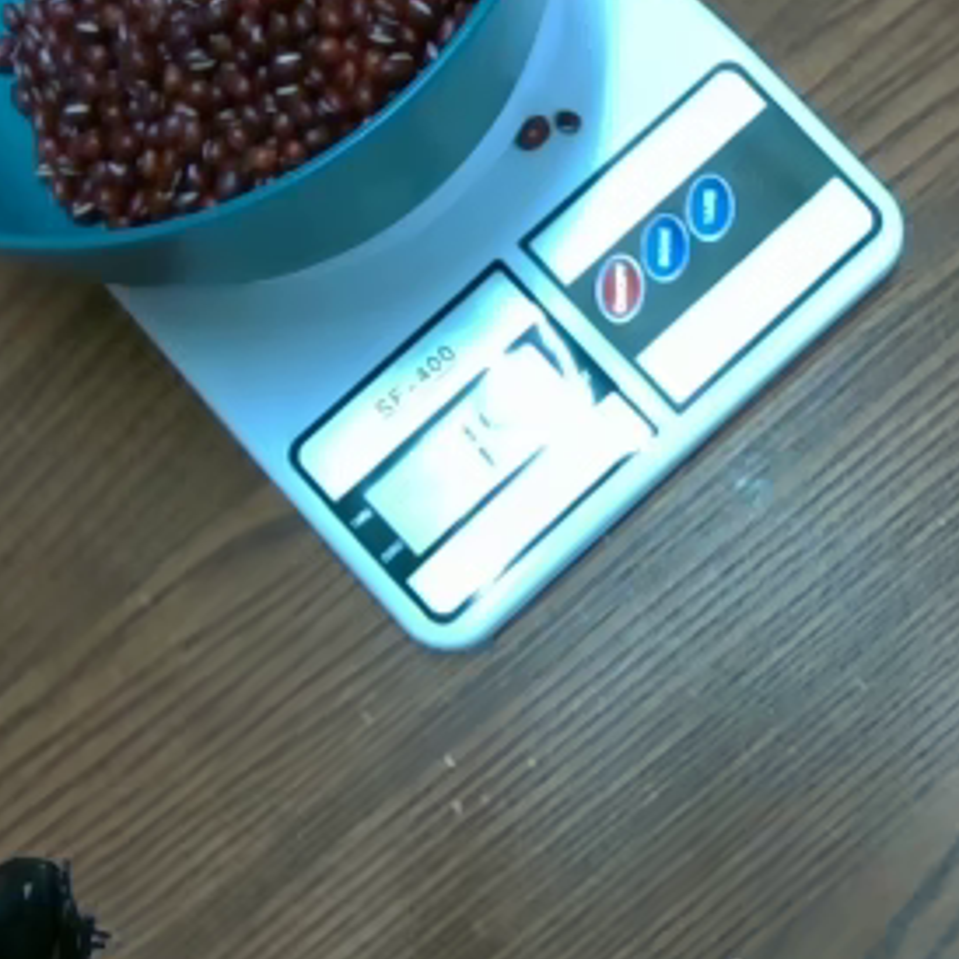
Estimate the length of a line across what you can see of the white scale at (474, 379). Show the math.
Real size ≈ 15.2 cm
Edges: (277, 486), (758, 58)
Size in the image = √((758 - 277)² + (486 - 58)²) = 644 px
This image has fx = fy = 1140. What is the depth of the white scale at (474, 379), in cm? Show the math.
Distance = focal length · real size / size in the image = 1140 · 15.2 / 644 = 26.9 cm
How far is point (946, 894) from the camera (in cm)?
25.5
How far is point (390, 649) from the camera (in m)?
0.276
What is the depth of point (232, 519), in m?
0.285
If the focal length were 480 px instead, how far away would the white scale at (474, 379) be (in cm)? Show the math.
Distance = focal length · real size / size in the image = 480 · 15.2 / 644 = 11.3 cm
